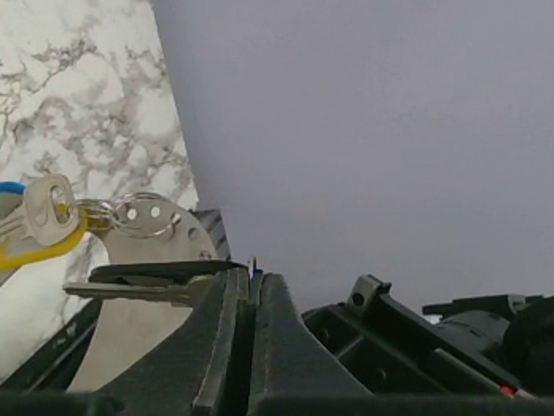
Tell me how far into the scene point [422, 16] sits, measured from the camera.
A. 69.3 centimeters
B. 44.3 centimeters
A.
how far away is point [335, 317] from the camera in this shot
A. 27.0 centimeters
B. 48.2 centimeters
A.
For this image, determine the depth of point [220, 169].
A. 128.9 centimeters
B. 50.5 centimeters
C. 80.7 centimeters
C.
what depth is point [521, 266] at
A. 76.7 centimeters
B. 133.6 centimeters
C. 405.0 centimeters
D. 232.6 centimeters
A.
Now find how far point [263, 107] is from point [521, 266].
A. 63.8 centimeters
B. 37.4 centimeters
C. 109.0 centimeters
D. 21.9 centimeters
B.
Please estimate how far point [220, 169] lies from point [335, 317].
A. 30.4 centimeters
B. 55.4 centimeters
B.
